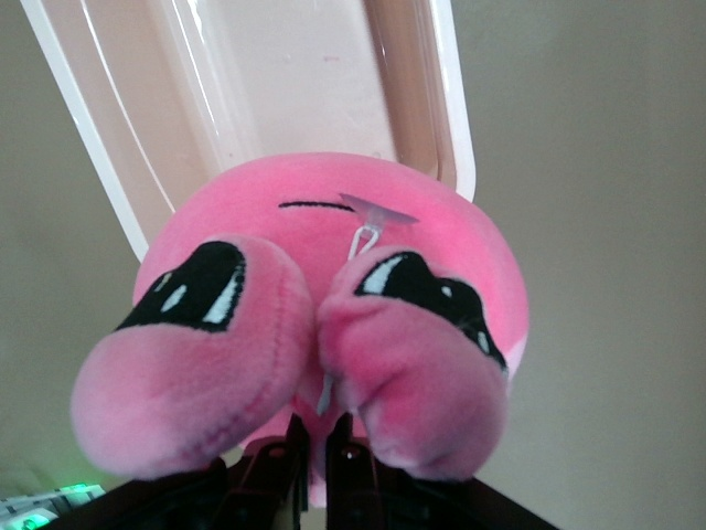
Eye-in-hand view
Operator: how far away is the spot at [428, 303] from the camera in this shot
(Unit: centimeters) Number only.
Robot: 9.7
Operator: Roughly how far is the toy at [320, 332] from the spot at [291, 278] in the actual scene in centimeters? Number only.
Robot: 1.5
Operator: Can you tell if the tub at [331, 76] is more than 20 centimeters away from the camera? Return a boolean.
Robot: True
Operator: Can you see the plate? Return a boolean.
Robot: False
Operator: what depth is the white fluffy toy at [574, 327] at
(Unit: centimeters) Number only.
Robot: Can't see any white fluffy toy.
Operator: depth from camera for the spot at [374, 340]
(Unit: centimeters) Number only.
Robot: 9.3
